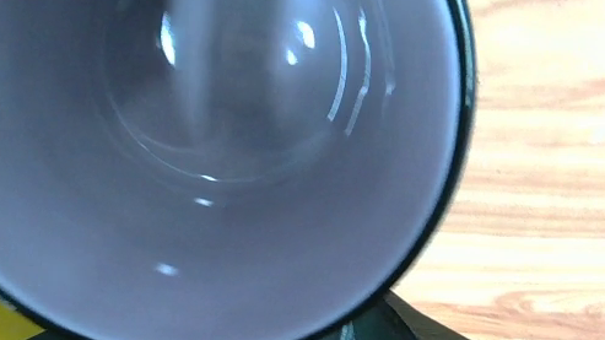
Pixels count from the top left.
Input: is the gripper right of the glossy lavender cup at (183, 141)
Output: yes
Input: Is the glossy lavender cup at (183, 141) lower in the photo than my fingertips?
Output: No.
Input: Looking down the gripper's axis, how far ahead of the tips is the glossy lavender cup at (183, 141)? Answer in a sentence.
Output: The along-axis distance from the fingertips to the glossy lavender cup at (183, 141) works out to 3.3 cm.
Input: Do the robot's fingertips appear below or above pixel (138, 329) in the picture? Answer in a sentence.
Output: In the picture, the robot's fingertips are above pixel (138, 329).
